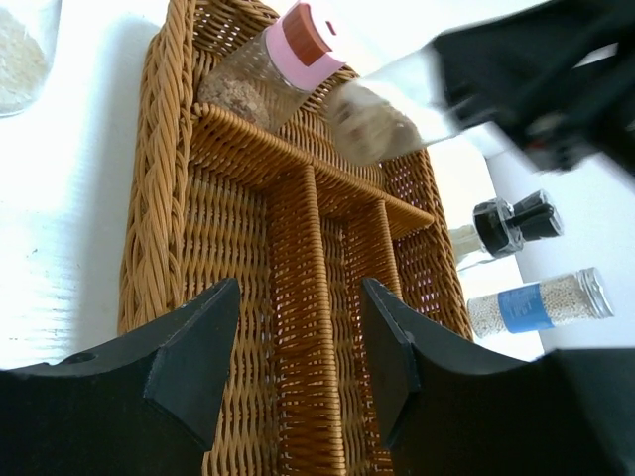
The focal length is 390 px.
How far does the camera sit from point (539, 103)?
203 millimetres

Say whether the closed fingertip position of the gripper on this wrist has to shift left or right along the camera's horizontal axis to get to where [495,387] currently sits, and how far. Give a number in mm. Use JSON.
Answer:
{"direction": "right", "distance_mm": 26}

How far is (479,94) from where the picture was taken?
0.746ft

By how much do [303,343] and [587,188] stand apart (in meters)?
0.752

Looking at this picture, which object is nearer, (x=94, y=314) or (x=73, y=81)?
(x=94, y=314)

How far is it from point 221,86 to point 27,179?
0.133 m

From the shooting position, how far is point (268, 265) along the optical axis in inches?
10.98

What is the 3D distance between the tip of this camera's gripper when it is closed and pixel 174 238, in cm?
6.7

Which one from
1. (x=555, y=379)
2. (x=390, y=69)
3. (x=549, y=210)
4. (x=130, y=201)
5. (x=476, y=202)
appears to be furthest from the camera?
(x=476, y=202)

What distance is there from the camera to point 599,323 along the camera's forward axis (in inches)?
26.68

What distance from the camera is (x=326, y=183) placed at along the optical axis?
0.295m

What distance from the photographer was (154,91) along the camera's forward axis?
9.57 inches

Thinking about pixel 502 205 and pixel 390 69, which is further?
pixel 502 205

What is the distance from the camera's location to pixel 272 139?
0.804 feet

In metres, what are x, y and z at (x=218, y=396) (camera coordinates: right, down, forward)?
(-0.029, 0.048, 0.121)

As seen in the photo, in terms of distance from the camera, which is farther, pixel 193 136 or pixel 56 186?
pixel 193 136

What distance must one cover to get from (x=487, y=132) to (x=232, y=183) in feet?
2.138

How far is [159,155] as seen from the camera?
0.612 feet

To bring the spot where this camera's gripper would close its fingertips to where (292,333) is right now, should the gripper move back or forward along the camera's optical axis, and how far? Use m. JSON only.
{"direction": "forward", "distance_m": 0.097}

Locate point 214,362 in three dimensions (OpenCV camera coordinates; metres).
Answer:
(-0.029, 0.036, 0.117)

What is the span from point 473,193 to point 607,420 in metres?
0.724

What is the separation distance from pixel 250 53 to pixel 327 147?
14.9 cm

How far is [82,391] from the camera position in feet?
0.167

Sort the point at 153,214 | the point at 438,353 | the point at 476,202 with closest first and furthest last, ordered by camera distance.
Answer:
the point at 438,353 → the point at 153,214 → the point at 476,202

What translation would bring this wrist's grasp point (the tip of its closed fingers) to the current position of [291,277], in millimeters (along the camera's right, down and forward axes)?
(-8, 6, 111)

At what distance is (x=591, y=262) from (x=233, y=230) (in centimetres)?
72.0

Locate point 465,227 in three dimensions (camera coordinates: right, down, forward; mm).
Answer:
(166, -17, 411)
